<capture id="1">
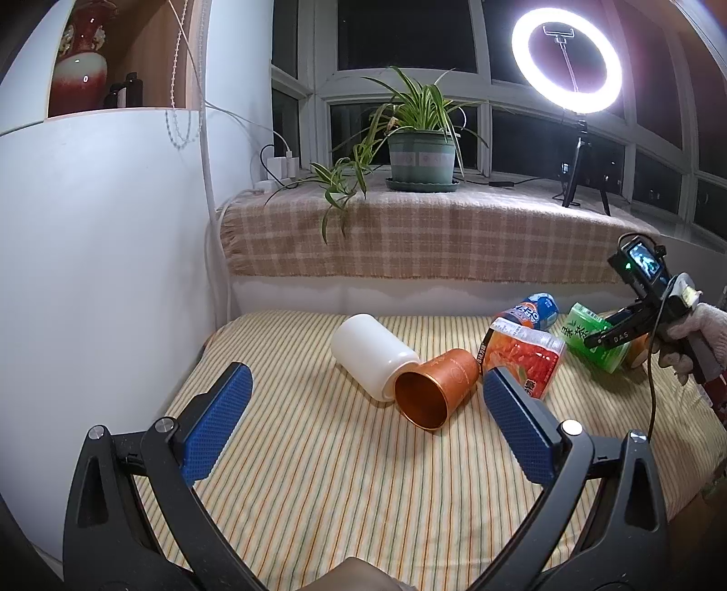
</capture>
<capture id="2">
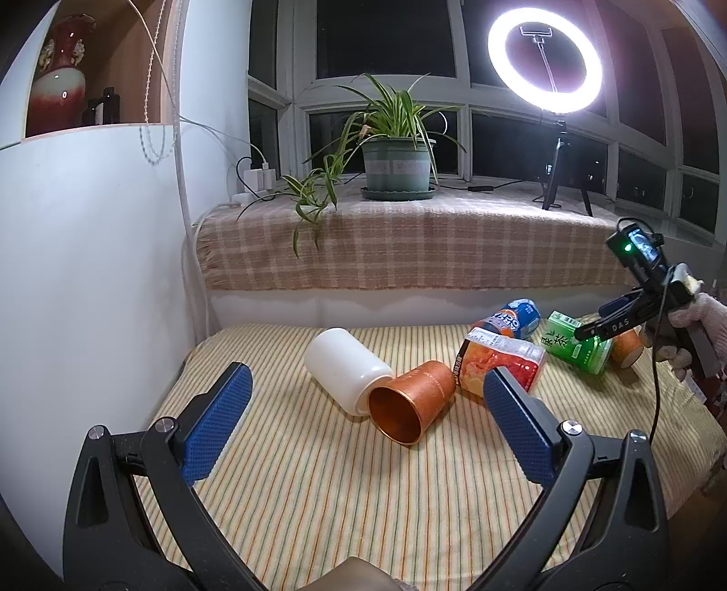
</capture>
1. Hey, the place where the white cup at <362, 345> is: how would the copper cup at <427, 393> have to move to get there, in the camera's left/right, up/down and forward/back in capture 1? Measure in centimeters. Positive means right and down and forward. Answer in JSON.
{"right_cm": -7.5, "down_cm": -5.7, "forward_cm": 0.6}
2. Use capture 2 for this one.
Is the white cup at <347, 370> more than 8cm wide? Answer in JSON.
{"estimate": false}
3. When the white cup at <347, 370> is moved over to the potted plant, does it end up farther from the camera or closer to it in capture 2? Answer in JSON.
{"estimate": "farther"}
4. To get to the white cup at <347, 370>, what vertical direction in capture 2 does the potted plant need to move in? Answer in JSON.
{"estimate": "down"}
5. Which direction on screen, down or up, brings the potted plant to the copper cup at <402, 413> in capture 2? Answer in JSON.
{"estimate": "down"}
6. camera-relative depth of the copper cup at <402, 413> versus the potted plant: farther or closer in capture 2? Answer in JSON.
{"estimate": "closer"}
